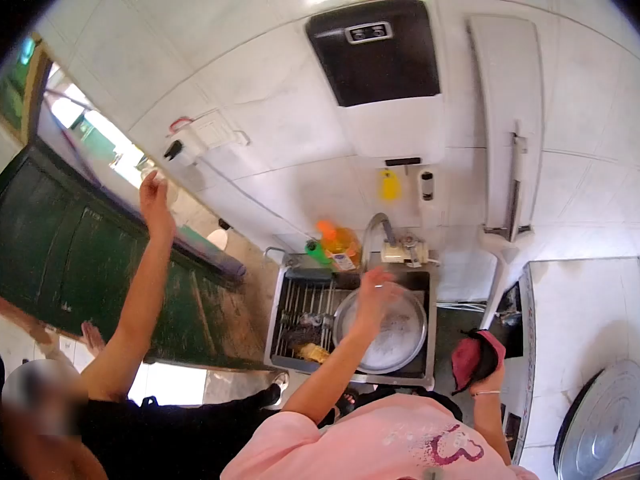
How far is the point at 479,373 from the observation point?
15.15 inches

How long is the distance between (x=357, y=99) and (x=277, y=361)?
0.86 metres

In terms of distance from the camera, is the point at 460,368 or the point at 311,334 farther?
the point at 311,334

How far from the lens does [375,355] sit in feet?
2.45

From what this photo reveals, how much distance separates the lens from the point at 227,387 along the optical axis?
1.61 metres

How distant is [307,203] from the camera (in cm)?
68.4

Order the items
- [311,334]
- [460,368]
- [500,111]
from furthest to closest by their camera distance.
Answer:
[311,334], [460,368], [500,111]

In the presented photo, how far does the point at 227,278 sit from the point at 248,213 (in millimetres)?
1348

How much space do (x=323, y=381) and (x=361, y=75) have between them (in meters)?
0.46

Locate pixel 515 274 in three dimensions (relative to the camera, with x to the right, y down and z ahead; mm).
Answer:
(856, 137, 823)

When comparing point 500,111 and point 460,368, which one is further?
point 460,368

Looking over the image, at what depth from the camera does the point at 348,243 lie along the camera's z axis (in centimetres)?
74.2

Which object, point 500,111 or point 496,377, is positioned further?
point 496,377

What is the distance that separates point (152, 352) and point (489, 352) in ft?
3.83

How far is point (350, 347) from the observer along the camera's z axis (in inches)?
15.08

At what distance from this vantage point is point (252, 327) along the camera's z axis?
173.0 cm

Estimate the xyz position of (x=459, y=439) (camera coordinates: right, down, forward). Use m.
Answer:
(0.178, 0.258, 0.203)

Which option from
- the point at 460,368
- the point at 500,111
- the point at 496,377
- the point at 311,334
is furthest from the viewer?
the point at 311,334

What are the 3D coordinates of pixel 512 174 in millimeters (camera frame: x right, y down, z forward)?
(318, -117, 307)

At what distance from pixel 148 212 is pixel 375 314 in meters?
0.51

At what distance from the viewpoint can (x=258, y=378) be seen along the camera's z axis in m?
1.50

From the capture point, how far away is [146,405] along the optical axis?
0.70 meters

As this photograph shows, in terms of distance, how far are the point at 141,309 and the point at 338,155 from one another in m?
0.53
